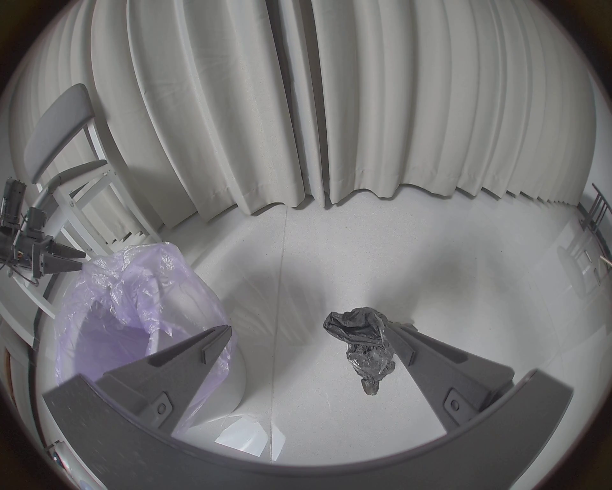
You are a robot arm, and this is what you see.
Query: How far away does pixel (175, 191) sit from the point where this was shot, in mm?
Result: About 576mm from the camera.
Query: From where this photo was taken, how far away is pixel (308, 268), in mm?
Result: Estimated at 419mm.
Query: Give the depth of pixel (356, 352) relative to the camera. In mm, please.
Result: Approximately 183mm.
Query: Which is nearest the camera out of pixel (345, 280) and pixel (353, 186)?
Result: Pixel (345, 280) is nearer.
